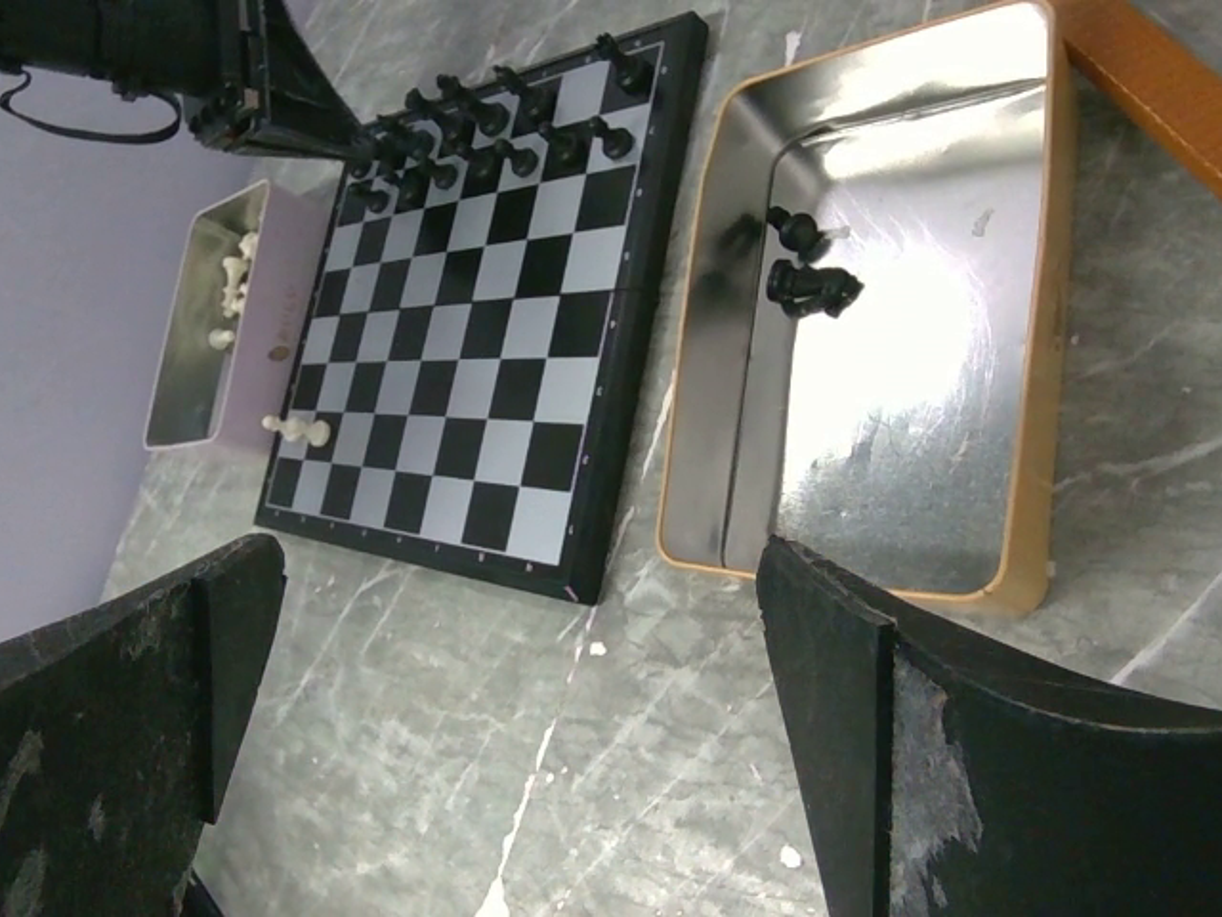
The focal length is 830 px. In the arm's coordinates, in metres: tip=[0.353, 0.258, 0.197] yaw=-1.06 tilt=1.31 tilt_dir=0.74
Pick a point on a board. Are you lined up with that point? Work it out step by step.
Board: at (470, 358)
Where the gripper would land, going straight down: (883, 654)
Error right in the picture ~ -0.187 m
Error up in the picture ~ 0.164 m
Picture right, in the arm's axes = (cos(yaw), sin(yaw)) = (cos(-1.06), sin(-1.06)) = (0.489, -0.872)
Picture up, in the arm's axes = (-sin(yaw), cos(yaw)) = (0.872, 0.489)
Move = error right * picture right + error up * picture up = -0.187 * (0.489, -0.872) + 0.164 * (0.872, 0.489) = (0.052, 0.243) m
Target = tip + move = (0.353, 0.258) + (0.052, 0.243) = (0.405, 0.501) m
Length of the move = sqrt(0.052**2 + 0.243**2) = 0.249 m
Lined up (within 0.02 m)? 0.249 >= 0.02, so no
